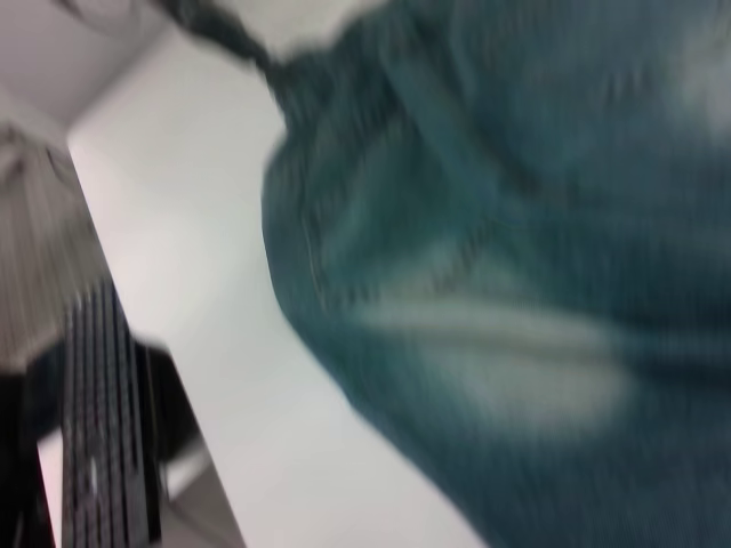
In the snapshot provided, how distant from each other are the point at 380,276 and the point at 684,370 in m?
0.175

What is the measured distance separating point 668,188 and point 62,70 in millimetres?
718

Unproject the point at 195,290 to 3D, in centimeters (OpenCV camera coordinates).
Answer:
(-13.1, 1.1, 51.4)

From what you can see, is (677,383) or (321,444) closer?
(677,383)

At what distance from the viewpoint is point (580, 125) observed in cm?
38.9

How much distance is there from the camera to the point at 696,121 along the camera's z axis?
13.57 inches

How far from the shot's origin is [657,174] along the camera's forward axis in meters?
0.341

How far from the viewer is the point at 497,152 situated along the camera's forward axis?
15.96 inches

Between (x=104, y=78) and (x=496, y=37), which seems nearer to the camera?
(x=496, y=37)

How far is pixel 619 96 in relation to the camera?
1.258 feet

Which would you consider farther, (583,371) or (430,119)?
(430,119)

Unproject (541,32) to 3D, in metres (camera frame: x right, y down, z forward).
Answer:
(0.108, -0.156, 0.446)

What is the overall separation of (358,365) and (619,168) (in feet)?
0.563

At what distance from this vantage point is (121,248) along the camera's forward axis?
2.016ft

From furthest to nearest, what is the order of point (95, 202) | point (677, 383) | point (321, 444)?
1. point (95, 202)
2. point (321, 444)
3. point (677, 383)

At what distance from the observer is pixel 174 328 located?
50.5 cm

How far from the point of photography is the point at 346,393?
1.219 ft

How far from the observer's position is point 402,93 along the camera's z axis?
482 mm

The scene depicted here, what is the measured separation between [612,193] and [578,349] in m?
0.091

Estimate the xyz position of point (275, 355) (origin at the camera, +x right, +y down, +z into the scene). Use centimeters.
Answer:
(-6.0, 4.9, 42.7)

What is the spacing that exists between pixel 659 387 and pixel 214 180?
1.354 feet

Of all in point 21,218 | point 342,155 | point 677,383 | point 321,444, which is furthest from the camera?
point 21,218

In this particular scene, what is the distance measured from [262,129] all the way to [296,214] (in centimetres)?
13.5
